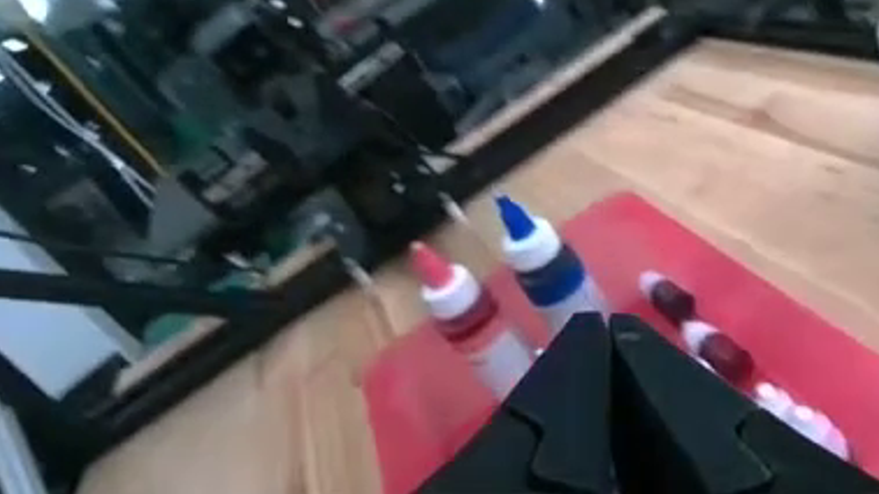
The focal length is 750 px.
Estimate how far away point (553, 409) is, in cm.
7.4
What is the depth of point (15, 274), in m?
0.632
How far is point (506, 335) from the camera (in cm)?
40.1
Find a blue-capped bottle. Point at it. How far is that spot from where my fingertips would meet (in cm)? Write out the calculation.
Where the fingertips would meet: pixel (616, 342), depth ≈ 10.9 cm
Blue-capped bottle: pixel (562, 291), depth ≈ 39.0 cm
Forward = object depth - fingertip depth = 39.0 - 10.9 = 28.1 cm
Right of the fingertips ≈ -0.1 cm
Down from the fingertips ≈ 2.1 cm
Total distance = sqrt(forward^2 + right^2 + down^2) = sqrt(28.1^2 + (-0.1)^2 + 2.1^2) = 28.2 cm
